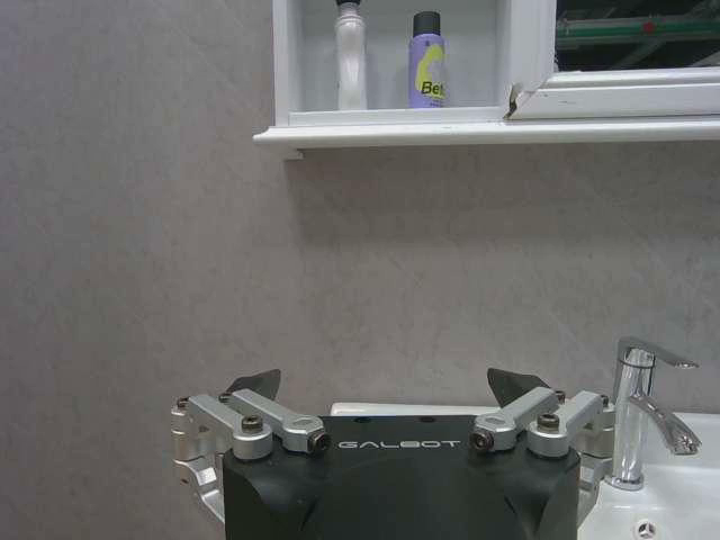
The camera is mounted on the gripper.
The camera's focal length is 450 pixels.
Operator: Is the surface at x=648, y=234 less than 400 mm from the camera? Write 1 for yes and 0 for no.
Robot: 0
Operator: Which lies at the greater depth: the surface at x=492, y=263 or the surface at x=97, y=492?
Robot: the surface at x=97, y=492
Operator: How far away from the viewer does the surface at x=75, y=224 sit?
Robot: 682 mm
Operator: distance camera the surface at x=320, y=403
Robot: 678 mm
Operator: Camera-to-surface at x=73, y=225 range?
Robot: 682 mm
